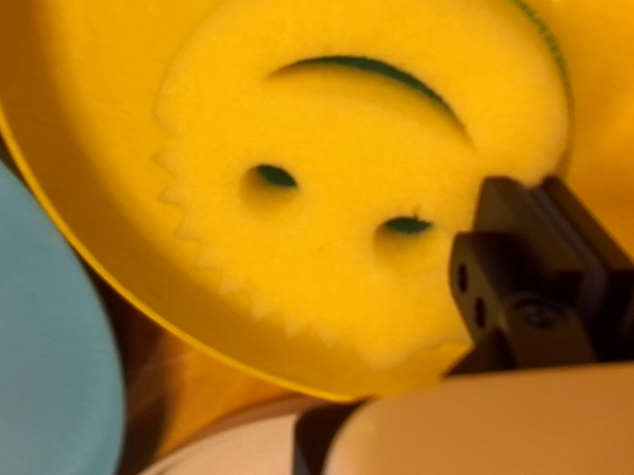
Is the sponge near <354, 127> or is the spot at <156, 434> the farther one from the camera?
It's the spot at <156, 434>.
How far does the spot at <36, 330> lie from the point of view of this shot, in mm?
It's about 239 millimeters away.
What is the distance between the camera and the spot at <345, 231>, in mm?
Roughly 170 millimeters.
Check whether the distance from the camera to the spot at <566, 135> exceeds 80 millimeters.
yes
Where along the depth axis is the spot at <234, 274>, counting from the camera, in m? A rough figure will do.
0.18 meters from the camera.
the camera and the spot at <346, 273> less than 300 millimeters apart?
yes
